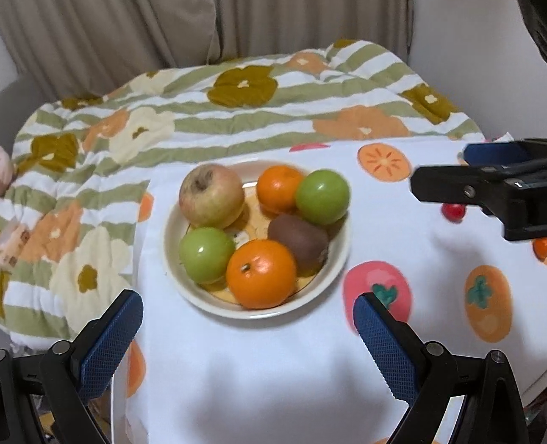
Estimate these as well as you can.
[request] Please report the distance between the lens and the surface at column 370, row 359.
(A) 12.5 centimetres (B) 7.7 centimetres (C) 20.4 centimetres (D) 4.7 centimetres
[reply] C
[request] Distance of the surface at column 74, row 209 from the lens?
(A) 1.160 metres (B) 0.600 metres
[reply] B
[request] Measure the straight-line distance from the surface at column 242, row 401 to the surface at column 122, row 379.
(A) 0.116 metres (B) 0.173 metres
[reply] A
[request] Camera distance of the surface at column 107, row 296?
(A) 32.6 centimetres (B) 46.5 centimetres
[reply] B
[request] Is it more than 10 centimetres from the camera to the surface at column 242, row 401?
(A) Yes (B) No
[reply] A
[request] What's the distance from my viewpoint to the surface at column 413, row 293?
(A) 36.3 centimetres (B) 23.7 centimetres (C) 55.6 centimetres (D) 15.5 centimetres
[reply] B
